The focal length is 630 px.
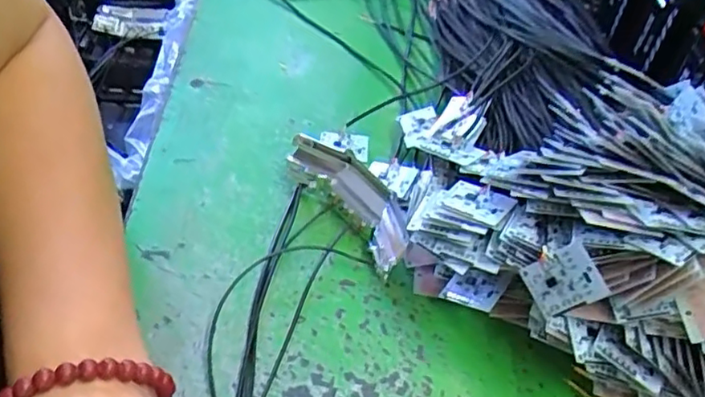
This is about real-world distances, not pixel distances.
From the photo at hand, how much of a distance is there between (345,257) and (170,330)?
0.328ft

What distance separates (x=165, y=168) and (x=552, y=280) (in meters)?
0.241

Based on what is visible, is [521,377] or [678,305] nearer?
[678,305]

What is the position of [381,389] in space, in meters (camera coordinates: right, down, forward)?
(0.014, 0.092, 0.305)

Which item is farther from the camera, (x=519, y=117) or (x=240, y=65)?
(x=240, y=65)

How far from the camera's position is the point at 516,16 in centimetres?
46.3

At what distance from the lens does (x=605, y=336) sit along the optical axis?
0.282 meters

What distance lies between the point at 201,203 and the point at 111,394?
14.8cm

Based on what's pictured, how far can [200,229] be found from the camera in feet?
1.176

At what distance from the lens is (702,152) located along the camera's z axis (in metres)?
0.287

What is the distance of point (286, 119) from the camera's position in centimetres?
42.9

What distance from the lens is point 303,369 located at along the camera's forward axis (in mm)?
307

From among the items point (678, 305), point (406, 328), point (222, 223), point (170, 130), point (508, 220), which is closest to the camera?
point (678, 305)

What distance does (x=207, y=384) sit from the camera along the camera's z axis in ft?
0.974

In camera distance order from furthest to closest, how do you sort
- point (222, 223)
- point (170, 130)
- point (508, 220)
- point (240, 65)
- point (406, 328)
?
point (240, 65)
point (170, 130)
point (222, 223)
point (406, 328)
point (508, 220)

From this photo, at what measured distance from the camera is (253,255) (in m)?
0.349

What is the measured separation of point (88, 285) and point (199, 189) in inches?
4.45

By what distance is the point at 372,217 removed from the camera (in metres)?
0.356

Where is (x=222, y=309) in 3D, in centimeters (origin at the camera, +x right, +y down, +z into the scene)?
(-6.7, 5.7, 32.4)

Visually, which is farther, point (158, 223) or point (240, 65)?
point (240, 65)

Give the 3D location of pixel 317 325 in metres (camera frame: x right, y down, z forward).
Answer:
(-0.018, 0.066, 0.325)

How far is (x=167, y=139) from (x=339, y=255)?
5.59 inches

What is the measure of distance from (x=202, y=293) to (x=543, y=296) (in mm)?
172
